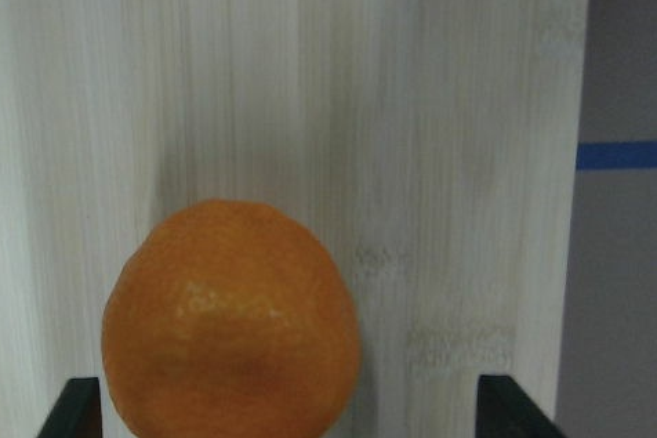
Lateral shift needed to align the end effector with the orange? Left by 1.3 cm.
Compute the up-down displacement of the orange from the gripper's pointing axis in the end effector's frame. Up by 1.6 cm.
